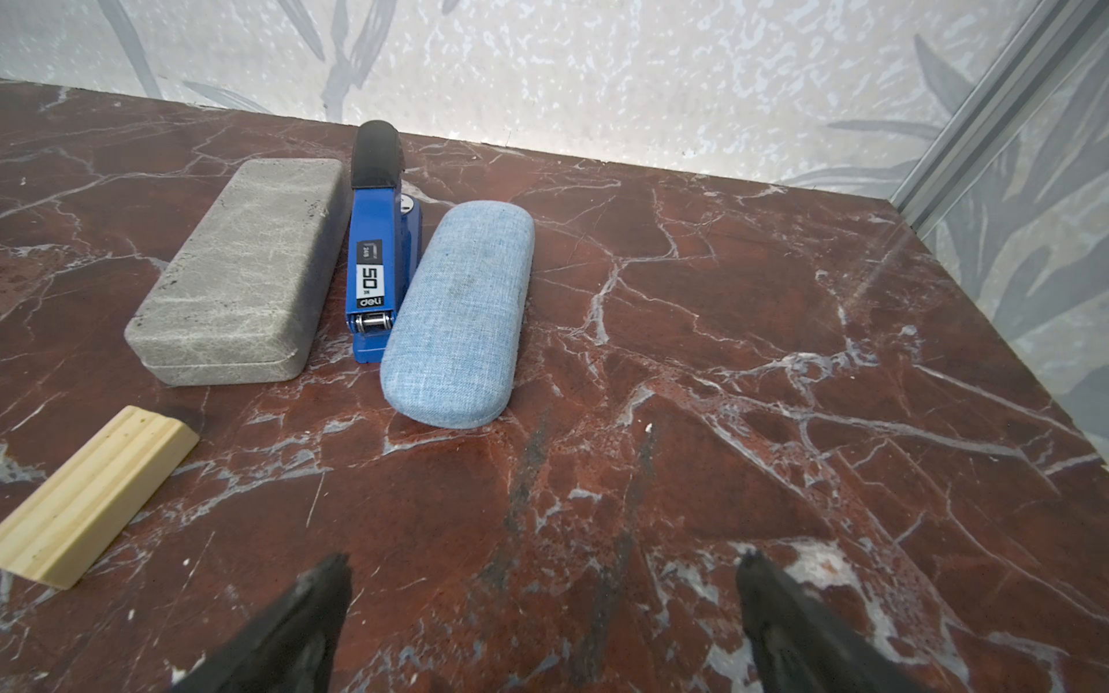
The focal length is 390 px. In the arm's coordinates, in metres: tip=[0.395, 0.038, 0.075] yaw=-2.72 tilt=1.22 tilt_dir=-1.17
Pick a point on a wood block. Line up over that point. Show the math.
Wood block: pixel (121, 458)
Where the gripper would land: (523, 629)
Gap right in the image ≈ -0.164 m
Gap up in the image ≈ 0.050 m
Image right, in the arm's axes = (cos(yaw), sin(yaw)) = (cos(-2.72), sin(-2.72)) = (-0.912, -0.409)
Image up, in the arm's axes = (-sin(yaw), cos(yaw)) = (0.409, -0.912)
Move = gap right × image right + gap up × image up = -0.164 × (-0.912, -0.409) + 0.050 × (0.409, -0.912) = (0.170, 0.021) m
Target = tip + move = (0.395, 0.038) + (0.170, 0.021) = (0.565, 0.059) m
Distance to move = √(0.170² + 0.021²) = 0.171 m
Lined up already (within 0.02 m)? 0.171 ≥ 0.02, so no
